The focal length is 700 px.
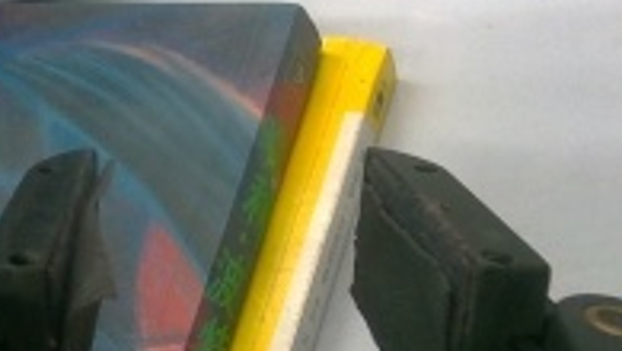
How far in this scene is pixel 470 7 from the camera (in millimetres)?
189

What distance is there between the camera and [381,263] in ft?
0.313

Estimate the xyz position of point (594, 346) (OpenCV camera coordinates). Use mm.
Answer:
(25, 15, 69)

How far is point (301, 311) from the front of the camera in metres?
0.147

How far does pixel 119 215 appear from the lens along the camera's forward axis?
147 mm

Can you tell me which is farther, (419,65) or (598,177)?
(419,65)

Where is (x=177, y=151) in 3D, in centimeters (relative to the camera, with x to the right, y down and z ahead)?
(-3.0, -0.5, 15.1)

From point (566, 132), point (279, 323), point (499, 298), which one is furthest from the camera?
point (566, 132)

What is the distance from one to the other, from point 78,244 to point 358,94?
0.329 ft

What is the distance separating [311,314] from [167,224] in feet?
0.118

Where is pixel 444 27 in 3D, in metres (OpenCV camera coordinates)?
(0.033, -0.038, 0.189)

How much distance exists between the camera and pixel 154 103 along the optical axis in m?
0.158

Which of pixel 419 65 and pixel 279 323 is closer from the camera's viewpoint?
pixel 279 323

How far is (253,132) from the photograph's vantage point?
0.148 metres

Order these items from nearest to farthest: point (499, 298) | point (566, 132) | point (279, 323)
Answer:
point (499, 298), point (279, 323), point (566, 132)

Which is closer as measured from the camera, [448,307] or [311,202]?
[448,307]

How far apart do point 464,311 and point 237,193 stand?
0.243ft

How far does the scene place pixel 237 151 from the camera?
14.7 cm

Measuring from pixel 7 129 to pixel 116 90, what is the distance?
3.2cm

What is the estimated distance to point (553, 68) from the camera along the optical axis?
0.174 m

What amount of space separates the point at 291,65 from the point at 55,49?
0.217 feet

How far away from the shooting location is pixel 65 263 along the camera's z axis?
7.4cm
